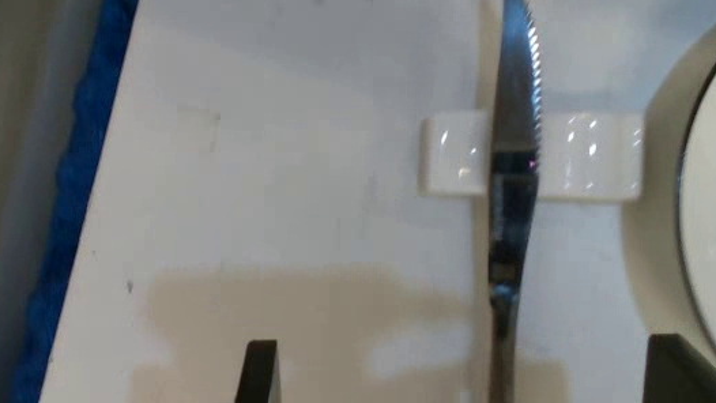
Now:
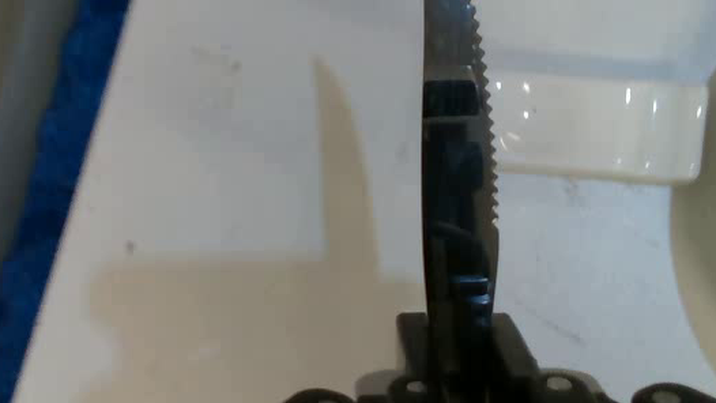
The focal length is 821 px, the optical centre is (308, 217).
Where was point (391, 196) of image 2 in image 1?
[367, 226]
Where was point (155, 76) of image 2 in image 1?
[151, 128]
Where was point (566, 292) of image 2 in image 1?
[530, 306]
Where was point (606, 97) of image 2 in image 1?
[551, 128]
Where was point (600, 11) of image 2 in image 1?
[546, 49]
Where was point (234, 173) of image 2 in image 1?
[225, 212]
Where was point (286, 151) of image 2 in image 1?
[270, 190]
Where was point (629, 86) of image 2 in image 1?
[572, 117]
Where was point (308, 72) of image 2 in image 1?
[286, 118]
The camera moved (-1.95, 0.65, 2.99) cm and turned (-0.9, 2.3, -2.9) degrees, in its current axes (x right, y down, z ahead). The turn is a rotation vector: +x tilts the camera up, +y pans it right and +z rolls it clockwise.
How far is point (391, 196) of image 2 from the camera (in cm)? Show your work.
Match in image 1: (367, 226)
Lens distortion: small
Without the rotation = (367, 226) rotated by (0.9, -2.3, 2.9) degrees = (334, 215)
Shift in x = 334 - 391 = -57 px
Pixels from centre = 334 - 308 = 26 px
Depth = (focal length · move right - pixels from centre · move ahead) / shift = (821 · (-1.95) - 26 · 2.99) / (-57) = (-1600.95 - 77.74) / (-57) = -1678.69 / (-57) = 29.5 cm
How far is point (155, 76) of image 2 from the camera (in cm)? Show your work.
Match in image 1: (151, 128)
Lens distortion: small
Without the rotation = (151, 128) rotated by (0.9, -2.3, 2.9) degrees = (121, 105)
Shift in x = 121 - 155 = -34 px
Pixels from centre = 121 - 308 = -187 px
Depth = (focal length · move right - pixels from centre · move ahead) / shift = (821 · (-1.95) - (-187) · 2.99) / (-34) = (-1600.95 - (-559.13)) / (-34) = -1041.82 / (-34) = 30.6 cm
